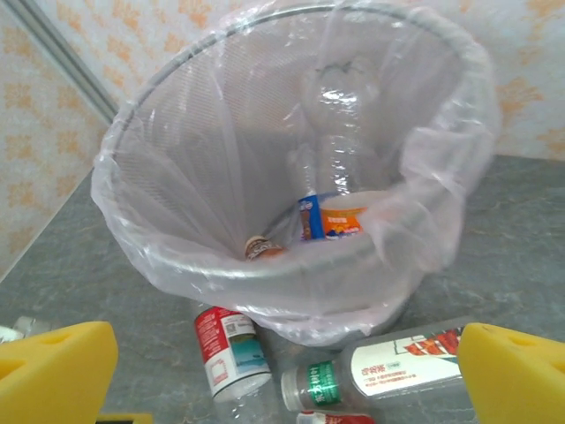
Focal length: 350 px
Find the distance between point (231,25) and point (122,76). In cm, please.

49.3 cm

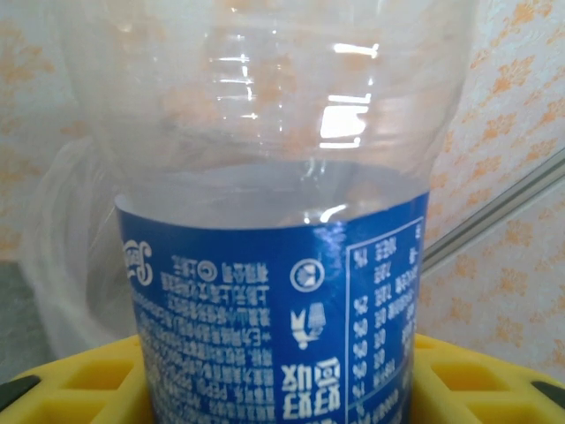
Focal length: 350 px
Find the distance between point (536,235) and point (213,139). In cm, please.

67.2 cm

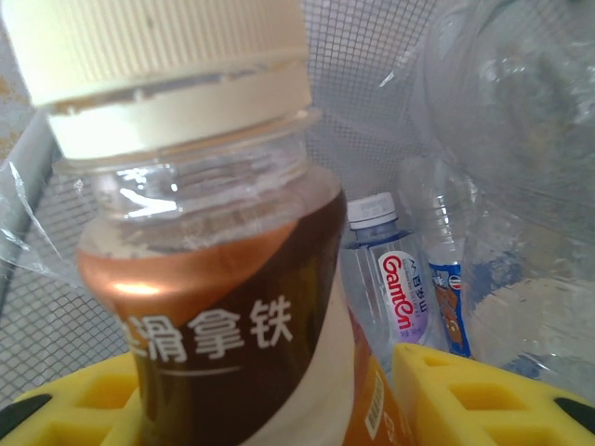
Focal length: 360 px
Find the distance between point (426,242) and point (404,258). In cm, please.

1.7 cm

